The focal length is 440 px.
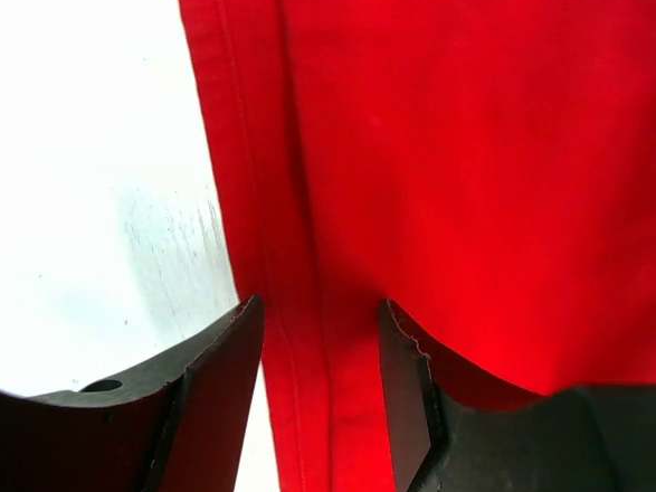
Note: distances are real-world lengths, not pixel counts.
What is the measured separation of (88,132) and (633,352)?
20.3 centimetres

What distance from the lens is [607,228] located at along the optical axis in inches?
5.65

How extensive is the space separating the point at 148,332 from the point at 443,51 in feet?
0.469

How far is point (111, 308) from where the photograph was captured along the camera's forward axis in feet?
0.541

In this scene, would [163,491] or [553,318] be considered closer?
[163,491]

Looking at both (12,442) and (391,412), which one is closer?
(12,442)

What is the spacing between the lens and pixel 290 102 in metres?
0.132

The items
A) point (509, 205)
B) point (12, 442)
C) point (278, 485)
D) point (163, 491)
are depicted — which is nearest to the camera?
point (12, 442)

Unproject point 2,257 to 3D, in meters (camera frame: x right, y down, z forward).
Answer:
(-0.116, 0.004, 0.157)

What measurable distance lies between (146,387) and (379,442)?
131 mm

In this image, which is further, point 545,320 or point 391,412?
point 545,320

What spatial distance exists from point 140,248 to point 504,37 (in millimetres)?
135

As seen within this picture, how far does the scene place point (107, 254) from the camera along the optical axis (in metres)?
0.157

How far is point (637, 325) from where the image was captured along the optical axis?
15.1cm

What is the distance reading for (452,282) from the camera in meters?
0.153

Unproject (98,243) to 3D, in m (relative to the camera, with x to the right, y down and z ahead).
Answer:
(-0.081, -0.001, 0.155)

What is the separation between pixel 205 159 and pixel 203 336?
0.207 ft

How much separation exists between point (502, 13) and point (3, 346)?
0.210 m

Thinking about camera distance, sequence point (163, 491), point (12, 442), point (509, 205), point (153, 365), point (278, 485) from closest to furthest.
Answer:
point (12, 442) < point (163, 491) < point (153, 365) < point (509, 205) < point (278, 485)

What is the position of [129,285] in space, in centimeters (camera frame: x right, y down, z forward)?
(-7.3, 1.5, 16.1)

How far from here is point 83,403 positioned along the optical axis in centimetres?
5.8

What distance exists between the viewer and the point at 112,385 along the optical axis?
0.075m

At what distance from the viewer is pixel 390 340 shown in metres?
0.120
